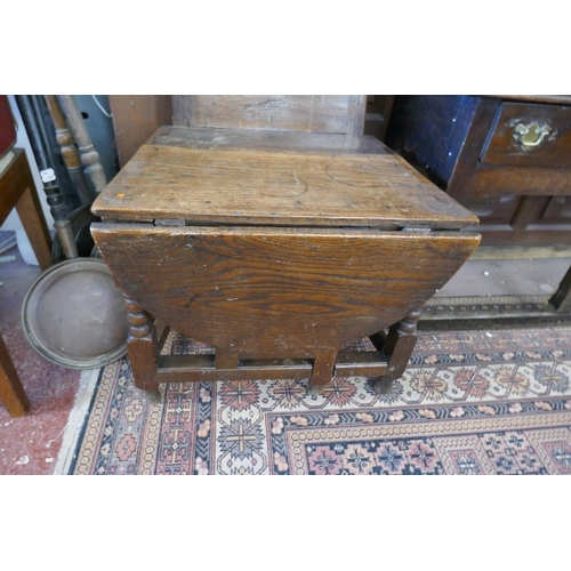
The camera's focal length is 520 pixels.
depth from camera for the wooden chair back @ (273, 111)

1.56 meters

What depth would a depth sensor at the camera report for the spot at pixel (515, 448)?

1.45 meters

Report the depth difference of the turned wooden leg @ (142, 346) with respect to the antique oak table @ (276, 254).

0.19 meters

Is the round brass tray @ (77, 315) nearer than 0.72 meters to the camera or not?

no

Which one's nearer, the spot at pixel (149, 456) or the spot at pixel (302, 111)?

the spot at pixel (149, 456)

